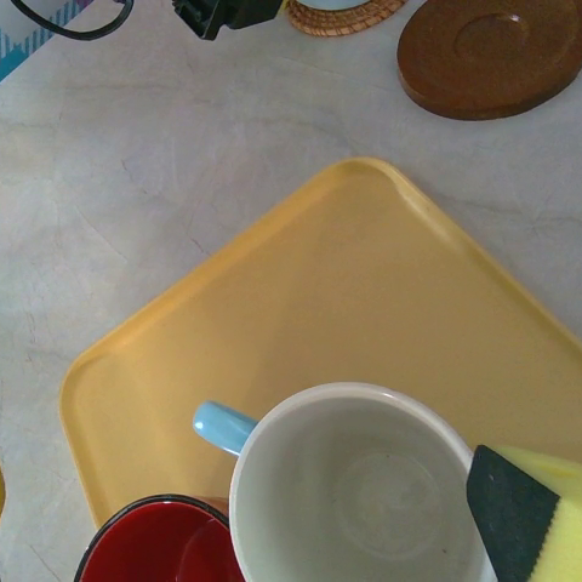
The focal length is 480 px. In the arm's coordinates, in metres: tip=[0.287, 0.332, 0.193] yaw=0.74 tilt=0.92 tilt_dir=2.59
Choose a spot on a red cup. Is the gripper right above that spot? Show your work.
Red cup: at (163, 538)
Going straight down, the gripper lands at: (352, 489)
Error right in the image ≈ -0.090 m
Error up in the image ≈ -0.022 m
Image right, in the arm's axes = (cos(yaw), sin(yaw)) = (cos(0.74), sin(0.74)) = (0.738, 0.674)
Image up, in the arm's axes = (-sin(yaw), cos(yaw)) = (-0.674, 0.738)
Move = error right × image right + error up × image up = -0.090 × (0.738, 0.674) + (-0.022) × (-0.674, 0.738) = (-0.052, -0.077) m
Target = tip + move = (0.287, 0.332) + (-0.052, -0.077) = (0.235, 0.255) m
Length of the move = √((-0.052)² + (-0.077)²) = 0.093 m
Lined up (within 0.02 m)? 0.093 ≥ 0.02, so no
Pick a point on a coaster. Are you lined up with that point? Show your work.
Coaster: at (319, 23)
Going straight down, the gripper lands at: (352, 489)
Error right in the image ≈ 0.013 m, after correcting for the viewing angle (in raw pixels, the point is left of the landing spot)
Error up in the image ≈ 0.328 m
Image right, in the arm's axes = (cos(yaw), sin(yaw)) = (cos(0.74), sin(0.74)) = (0.738, 0.674)
Image up, in the arm's axes = (-sin(yaw), cos(yaw)) = (-0.674, 0.738)
Move = error right × image right + error up × image up = 0.013 × (0.738, 0.674) + 0.328 × (-0.674, 0.738) = (-0.211, 0.251) m
Target = tip + move = (0.287, 0.332) + (-0.211, 0.251) = (0.076, 0.583) m
Length of the move = √((-0.211)² + 0.251²) = 0.328 m
Lined up (within 0.02 m)? 0.328 ≥ 0.02, so no
